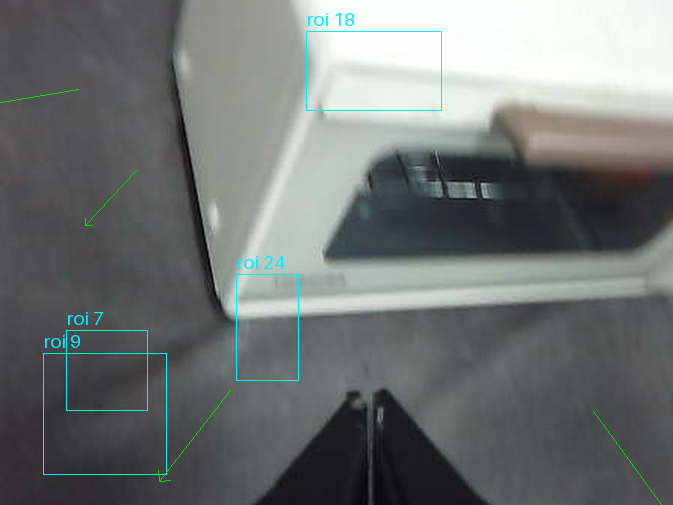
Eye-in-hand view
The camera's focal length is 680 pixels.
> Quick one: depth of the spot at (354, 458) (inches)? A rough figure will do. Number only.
4
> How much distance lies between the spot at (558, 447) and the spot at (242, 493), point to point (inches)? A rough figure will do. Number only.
8
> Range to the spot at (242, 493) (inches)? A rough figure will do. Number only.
13
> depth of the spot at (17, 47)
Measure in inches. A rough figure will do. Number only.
19
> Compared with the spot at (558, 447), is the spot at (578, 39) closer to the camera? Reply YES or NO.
YES.
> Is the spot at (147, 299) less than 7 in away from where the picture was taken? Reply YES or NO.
NO.
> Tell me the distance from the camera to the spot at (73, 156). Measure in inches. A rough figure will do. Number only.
17
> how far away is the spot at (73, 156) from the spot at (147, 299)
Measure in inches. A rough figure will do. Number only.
4
